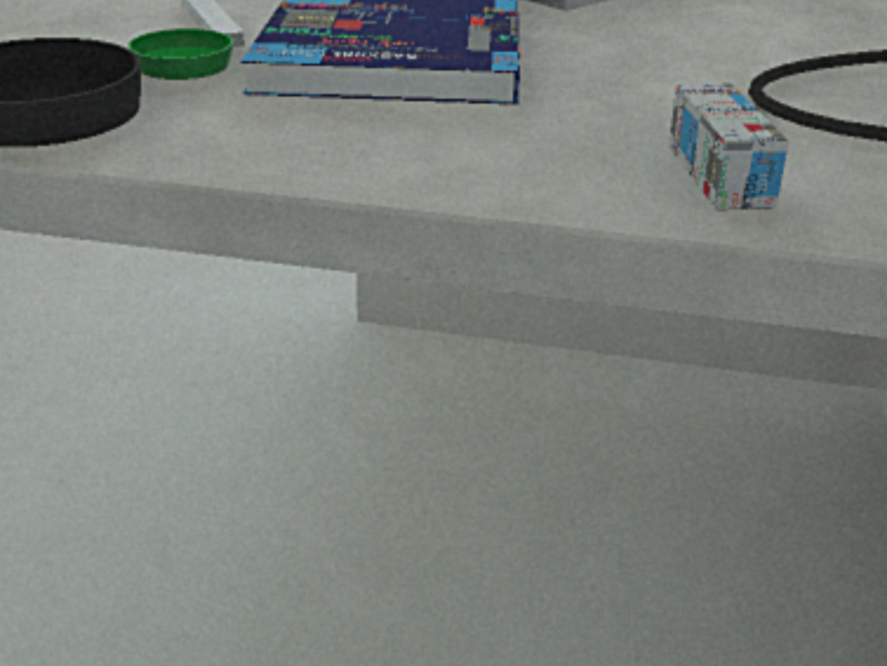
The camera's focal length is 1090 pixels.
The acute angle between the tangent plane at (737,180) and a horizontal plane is 90 degrees.
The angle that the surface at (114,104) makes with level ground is 83 degrees.
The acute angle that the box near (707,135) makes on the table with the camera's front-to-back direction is 7 degrees.
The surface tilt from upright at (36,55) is 7 degrees.
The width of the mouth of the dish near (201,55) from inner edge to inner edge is 1.9 in.
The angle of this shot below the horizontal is 32 degrees.
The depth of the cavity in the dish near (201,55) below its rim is 0.3 in.
